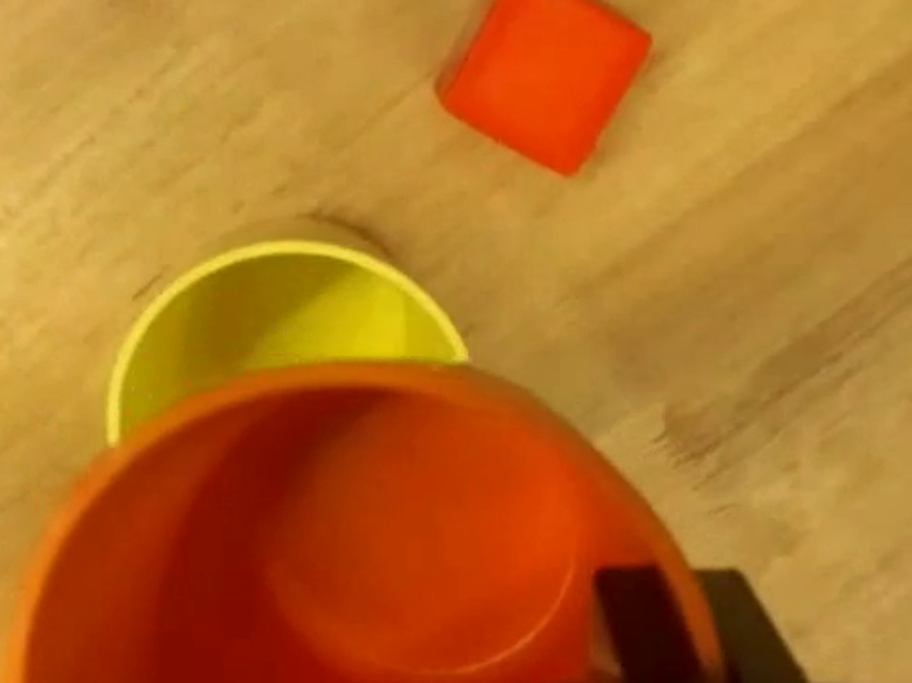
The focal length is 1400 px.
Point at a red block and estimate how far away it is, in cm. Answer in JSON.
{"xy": [538, 79], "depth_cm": 32.1}
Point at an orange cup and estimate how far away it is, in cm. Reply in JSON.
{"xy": [318, 557], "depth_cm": 22.1}
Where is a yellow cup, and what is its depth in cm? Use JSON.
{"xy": [293, 299], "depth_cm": 34.4}
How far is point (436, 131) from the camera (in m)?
0.352
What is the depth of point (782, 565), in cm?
40.2
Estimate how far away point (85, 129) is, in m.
0.347
